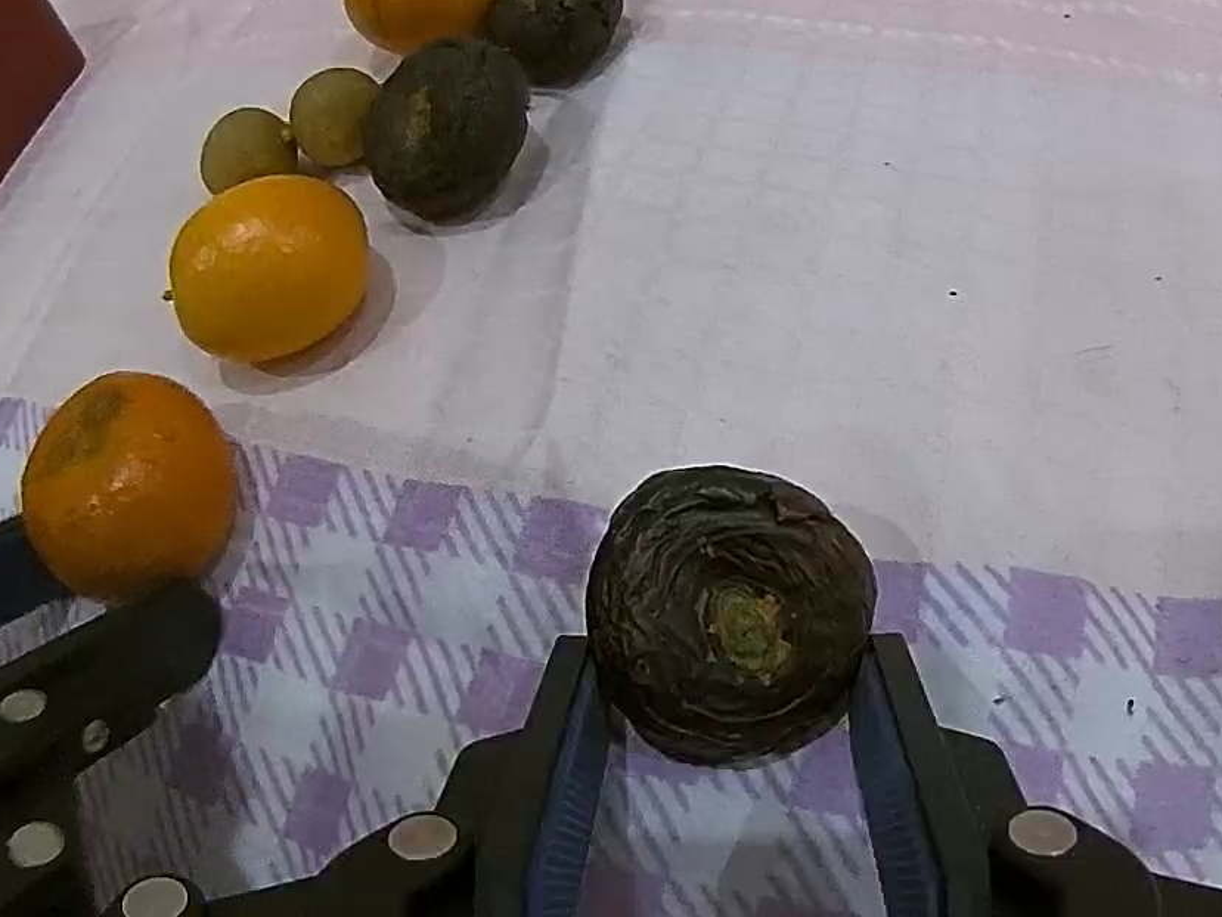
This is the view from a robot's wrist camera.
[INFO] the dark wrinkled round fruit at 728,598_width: 3.5 cm.
